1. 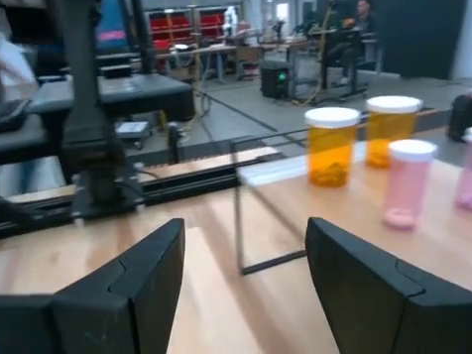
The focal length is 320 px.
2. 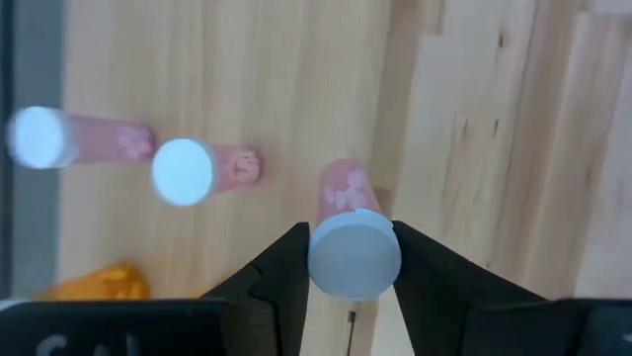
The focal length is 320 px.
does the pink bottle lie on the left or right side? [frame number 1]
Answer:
right
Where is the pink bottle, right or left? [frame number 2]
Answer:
left
